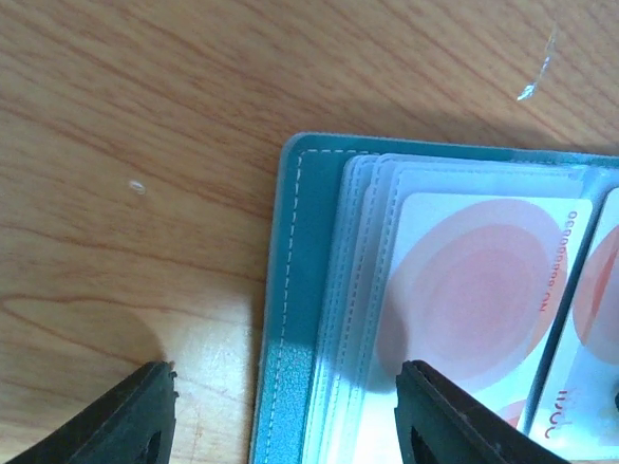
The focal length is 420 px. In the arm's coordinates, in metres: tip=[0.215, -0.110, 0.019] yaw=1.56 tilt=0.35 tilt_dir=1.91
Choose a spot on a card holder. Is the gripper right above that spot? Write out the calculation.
Card holder: at (315, 160)
Spot straight below the gripper: (276, 374)
Gap right in the picture ≈ 0.009 m
Gap up in the picture ≈ 0.051 m
Picture right, in the arm's axes = (cos(yaw), sin(yaw)) = (cos(1.56), sin(1.56)) = (0.011, 1.000)
Picture up, in the arm's axes = (-sin(yaw), cos(yaw)) = (-1.000, 0.011)
Move = gap right × picture right + gap up × picture up = 0.009 × (0.011, 1.000) + 0.051 × (-1.000, 0.011) = (-0.051, 0.010) m
New position = tip + move = (0.215, -0.110) + (-0.051, 0.010) = (0.164, -0.100) m
Distance to move = √((-0.051)² + 0.010²) = 0.052 m
Lined up (within 0.02 m)? 0.052 ≥ 0.02, so no
